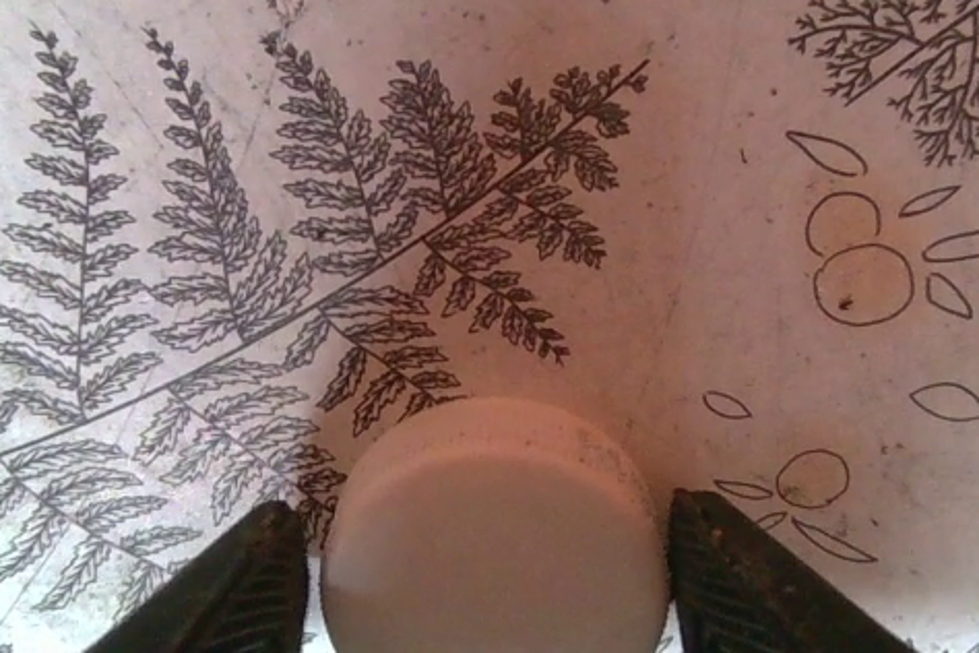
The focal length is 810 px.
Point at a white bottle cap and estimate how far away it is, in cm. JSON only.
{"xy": [492, 581], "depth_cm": 8.7}
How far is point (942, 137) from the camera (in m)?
0.085
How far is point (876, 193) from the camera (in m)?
0.087
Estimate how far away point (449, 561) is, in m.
0.087
